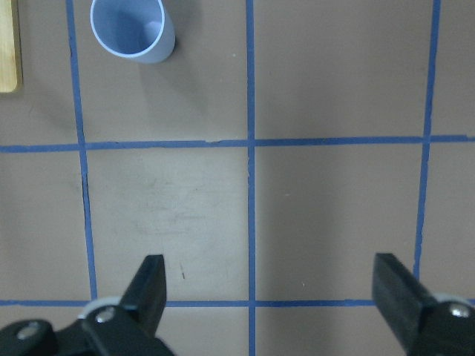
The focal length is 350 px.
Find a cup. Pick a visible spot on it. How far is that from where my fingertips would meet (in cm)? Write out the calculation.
Where the fingertips would meet: pixel (268, 261), depth: about 15.9 cm
Cup: pixel (134, 29), depth: about 44.9 cm
Forward = object depth - fingertip depth = 44.9 - 15.9 = 29.0 cm
Right of the fingertips: about -15.3 cm
Down from the fingertips: about -23.0 cm
Distance = sqrt(forward^2 + right^2 + down^2) = sqrt(29.0^2 + (-15.3)^2 + (-23.0)^2) = 40.1 cm
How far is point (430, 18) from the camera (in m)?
0.443
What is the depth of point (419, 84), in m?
0.459
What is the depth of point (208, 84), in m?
0.467
